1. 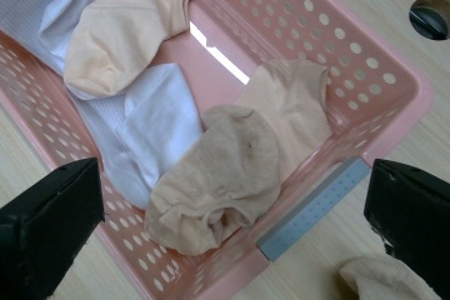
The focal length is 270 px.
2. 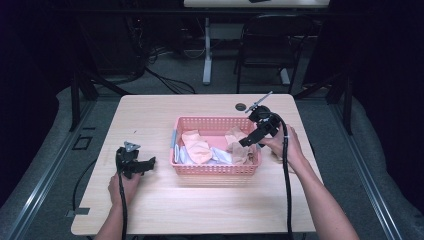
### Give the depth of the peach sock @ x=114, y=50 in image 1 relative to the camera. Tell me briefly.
Depth: 229mm.

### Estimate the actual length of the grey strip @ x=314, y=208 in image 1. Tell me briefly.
Approximately 78mm.

